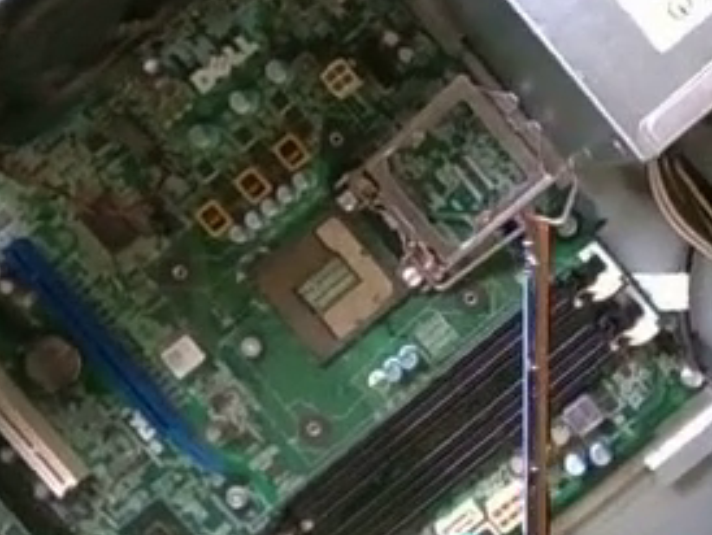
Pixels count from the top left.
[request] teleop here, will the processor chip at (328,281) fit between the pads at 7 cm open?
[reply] Yes.
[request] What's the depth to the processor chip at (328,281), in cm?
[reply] 37.1 cm.
